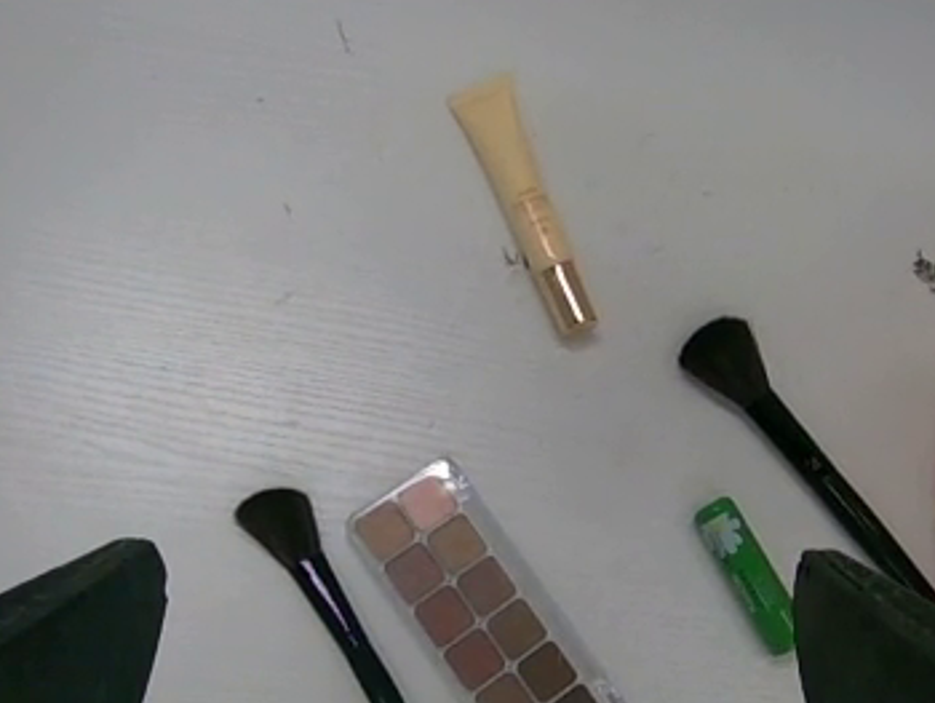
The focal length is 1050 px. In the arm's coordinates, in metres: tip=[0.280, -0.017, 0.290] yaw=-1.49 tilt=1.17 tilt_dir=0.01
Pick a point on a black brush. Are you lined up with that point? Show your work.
Black brush: at (273, 517)
Going straight down, the gripper lands at: (377, 681)
Offset right in the picture ~ -0.043 m
Offset up in the picture ~ 0.062 m
Picture right, in the arm's axes = (cos(yaw), sin(yaw)) = (cos(-1.49), sin(-1.49)) = (0.081, -0.997)
Picture up, in the arm's axes = (-sin(yaw), cos(yaw)) = (0.997, 0.081)
Move = offset right * picture right + offset up * picture up = -0.043 * (0.081, -0.997) + 0.062 * (0.997, 0.081) = (0.058, 0.048) m
Target = tip + move = (0.280, -0.017) + (0.058, 0.048) = (0.338, 0.031) m
Length of the move = sqrt(0.058**2 + 0.048**2) = 0.075 m
Lined up (within 0.02 m)? 0.075 >= 0.02, so no
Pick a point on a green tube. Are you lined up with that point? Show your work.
Green tube: at (719, 522)
Going straight down, the gripper lands at: (377, 681)
Offset right in the picture ~ 0.138 m
Offset up in the picture ~ 0.065 m
Picture right, in the arm's axes = (cos(yaw), sin(yaw)) = (cos(-1.49), sin(-1.49)) = (0.081, -0.997)
Picture up, in the arm's axes = (-sin(yaw), cos(yaw)) = (0.997, 0.081)
Move = offset right * picture right + offset up * picture up = 0.138 * (0.081, -0.997) + 0.065 * (0.997, 0.081) = (0.076, -0.132) m
Target = tip + move = (0.280, -0.017) + (0.076, -0.132) = (0.356, -0.149) m
Length of the move = sqrt(0.076**2 + (-0.132)**2) = 0.152 m
Lined up (within 0.02 m)? 0.152 >= 0.02, so no
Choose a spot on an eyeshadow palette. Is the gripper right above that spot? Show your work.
Eyeshadow palette: at (535, 690)
Going straight down, the gripper lands at: (377, 681)
Offset right in the picture ~ 0.063 m
Offset up in the picture ~ -0.003 m
Picture right, in the arm's axes = (cos(yaw), sin(yaw)) = (cos(-1.49), sin(-1.49)) = (0.081, -0.997)
Picture up, in the arm's axes = (-sin(yaw), cos(yaw)) = (0.997, 0.081)
Move = offset right * picture right + offset up * picture up = 0.063 * (0.081, -0.997) + (-0.003) * (0.997, 0.081) = (0.002, -0.063) m
Target = tip + move = (0.280, -0.017) + (0.002, -0.063) = (0.282, -0.080) m
Length of the move = sqrt(0.002**2 + (-0.063)**2) = 0.063 m
Lined up (within 0.02 m)? 0.063 >= 0.02, so no
